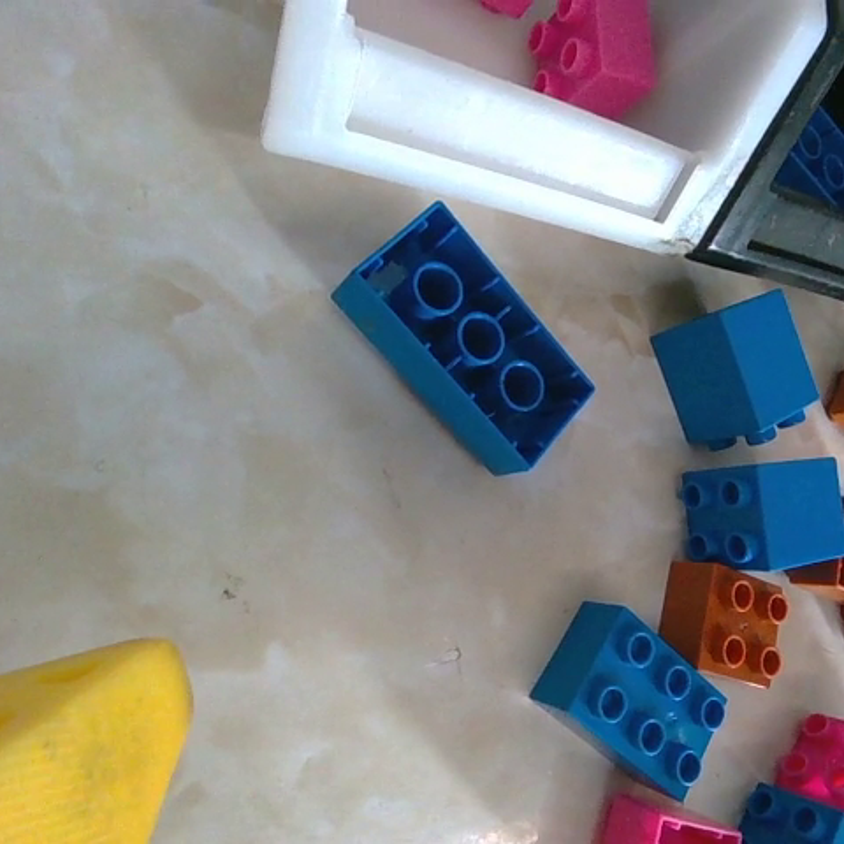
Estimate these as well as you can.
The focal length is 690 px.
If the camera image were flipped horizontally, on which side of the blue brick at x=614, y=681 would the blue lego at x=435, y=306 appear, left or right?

right

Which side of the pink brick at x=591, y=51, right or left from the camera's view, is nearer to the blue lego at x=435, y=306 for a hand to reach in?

left

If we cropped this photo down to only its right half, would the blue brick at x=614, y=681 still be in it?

yes

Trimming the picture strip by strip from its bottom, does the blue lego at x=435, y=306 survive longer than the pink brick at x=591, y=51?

no

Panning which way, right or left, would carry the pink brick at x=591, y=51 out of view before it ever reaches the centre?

left

